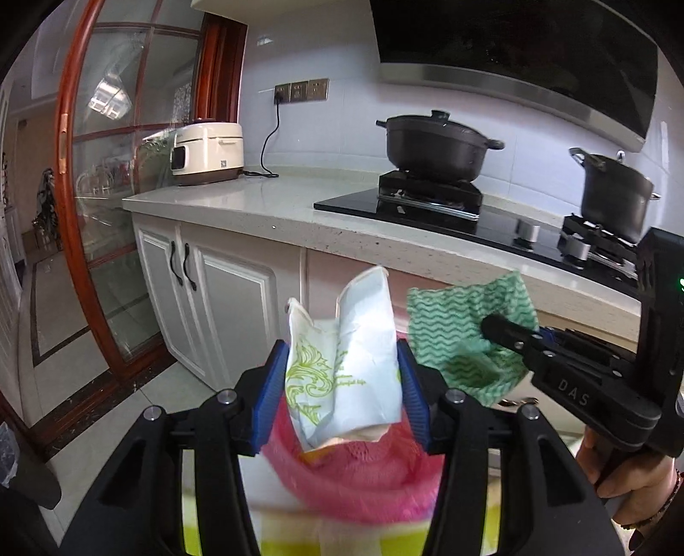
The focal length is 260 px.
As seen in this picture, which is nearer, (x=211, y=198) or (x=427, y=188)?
(x=427, y=188)

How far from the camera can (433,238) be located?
320 mm

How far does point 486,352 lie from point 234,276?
47.6cm

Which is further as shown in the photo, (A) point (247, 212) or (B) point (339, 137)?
(B) point (339, 137)

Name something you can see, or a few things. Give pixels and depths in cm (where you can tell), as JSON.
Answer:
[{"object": "red-framed glass door", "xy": [98, 171]}, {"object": "pink-lined trash bin", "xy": [355, 479], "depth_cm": 17.4}, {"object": "white counter", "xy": [278, 205]}, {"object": "rice cooker", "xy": [207, 154], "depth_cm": 74.0}]

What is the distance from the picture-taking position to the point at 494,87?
501 mm

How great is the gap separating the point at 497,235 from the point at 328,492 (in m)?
0.40

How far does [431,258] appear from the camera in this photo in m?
0.29

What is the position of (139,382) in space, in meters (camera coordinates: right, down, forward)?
(-0.947, 0.473, 0.905)

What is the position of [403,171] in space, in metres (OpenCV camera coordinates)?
(0.130, -0.228, 0.505)

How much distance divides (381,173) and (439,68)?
424 millimetres

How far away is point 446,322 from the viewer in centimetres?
20.0

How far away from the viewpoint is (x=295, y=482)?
0.17 m

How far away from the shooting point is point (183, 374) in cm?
101.0

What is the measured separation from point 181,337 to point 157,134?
0.87 metres

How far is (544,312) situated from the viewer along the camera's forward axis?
249mm

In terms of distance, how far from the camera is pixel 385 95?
728 mm

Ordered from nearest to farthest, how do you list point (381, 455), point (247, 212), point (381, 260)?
point (381, 455)
point (381, 260)
point (247, 212)
